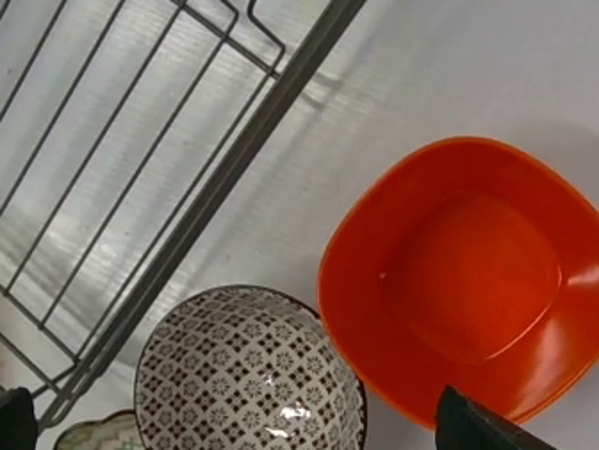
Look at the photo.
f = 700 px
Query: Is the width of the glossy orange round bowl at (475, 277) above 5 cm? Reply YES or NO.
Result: YES.
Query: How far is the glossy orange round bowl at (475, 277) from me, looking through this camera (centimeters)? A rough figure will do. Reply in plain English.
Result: The estimated depth of the glossy orange round bowl at (475, 277) from the camera is 34 cm.
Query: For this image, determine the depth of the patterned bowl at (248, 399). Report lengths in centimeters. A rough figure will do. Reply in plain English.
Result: The camera's distance to the patterned bowl at (248, 399) comes out to 36 cm.
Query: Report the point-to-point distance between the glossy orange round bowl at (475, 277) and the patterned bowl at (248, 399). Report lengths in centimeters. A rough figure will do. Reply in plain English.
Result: A string stretched from the glossy orange round bowl at (475, 277) to the patterned bowl at (248, 399) would measure 13 cm.
